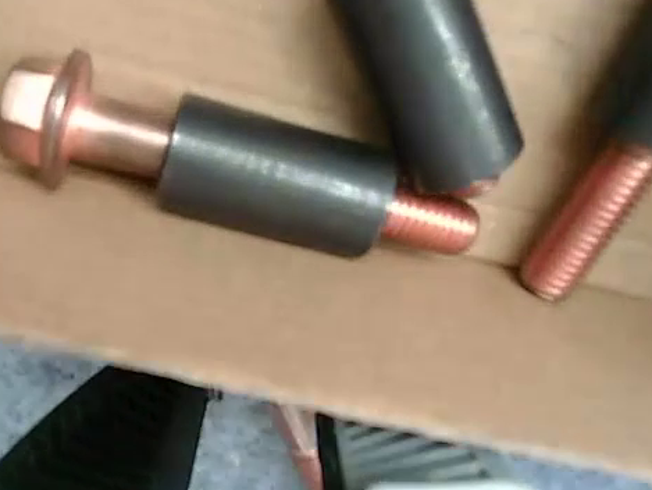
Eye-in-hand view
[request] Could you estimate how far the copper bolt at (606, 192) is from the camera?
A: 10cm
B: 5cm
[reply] A
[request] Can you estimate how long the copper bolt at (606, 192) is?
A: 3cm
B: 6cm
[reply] A
